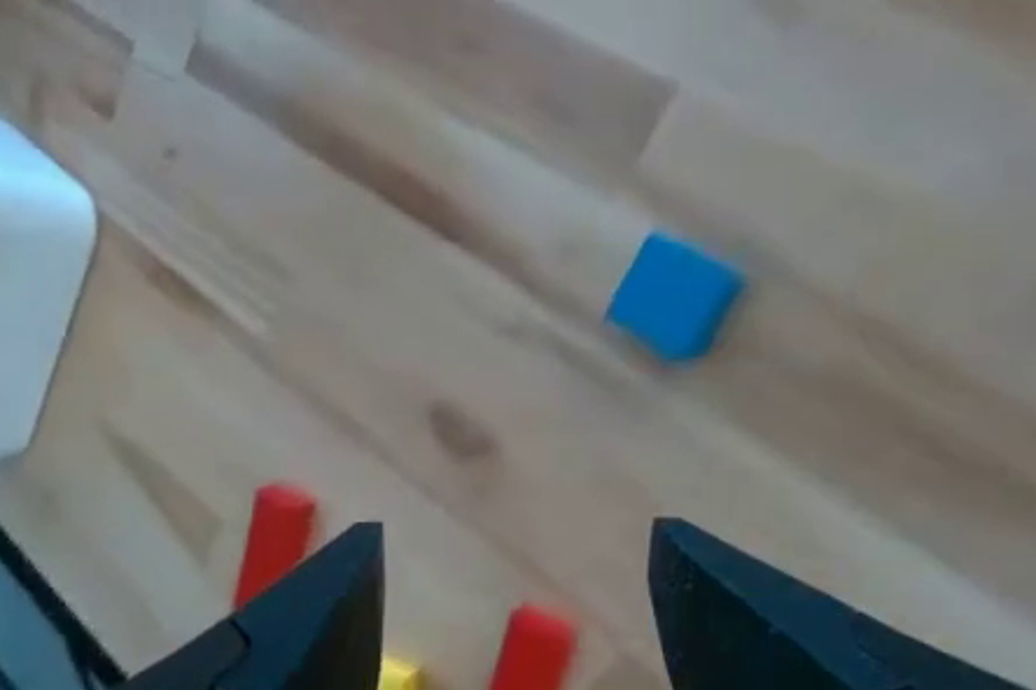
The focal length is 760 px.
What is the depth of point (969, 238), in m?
0.222
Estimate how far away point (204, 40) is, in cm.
36.4
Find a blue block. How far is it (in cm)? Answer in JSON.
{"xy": [680, 287], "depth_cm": 23.7}
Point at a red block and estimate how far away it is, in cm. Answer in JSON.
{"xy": [540, 632], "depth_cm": 29.4}
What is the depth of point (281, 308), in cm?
35.7
